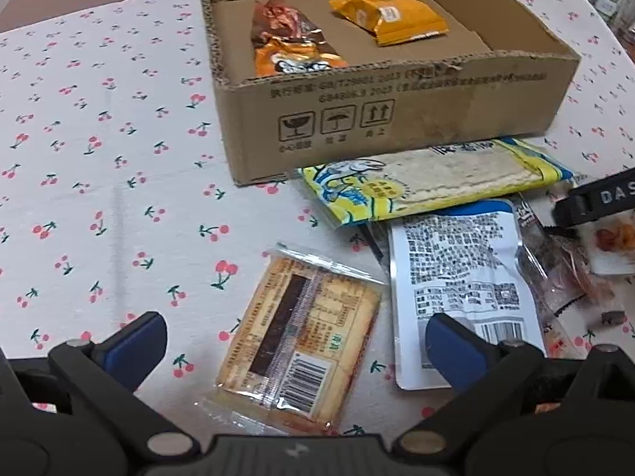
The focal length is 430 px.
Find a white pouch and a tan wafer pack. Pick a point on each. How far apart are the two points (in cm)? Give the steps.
White pouch: at (463, 266), depth ~ 20.2 cm
Tan wafer pack: at (301, 336), depth ~ 19.1 cm
Gap in the image plane ~ 8.6 cm
Depth gap = 20.2 - 19.1 = 1.1 cm
Distance = sqrt(gap in the image plane**2 + depth gap**2) = sqrt(8.6**2 + 1.1**2) = 8.7 cm
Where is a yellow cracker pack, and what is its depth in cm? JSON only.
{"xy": [434, 177], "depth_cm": 24.0}
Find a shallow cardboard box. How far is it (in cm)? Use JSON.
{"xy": [417, 116], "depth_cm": 25.5}
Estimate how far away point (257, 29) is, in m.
0.308
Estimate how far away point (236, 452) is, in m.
0.057
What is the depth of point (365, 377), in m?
0.199
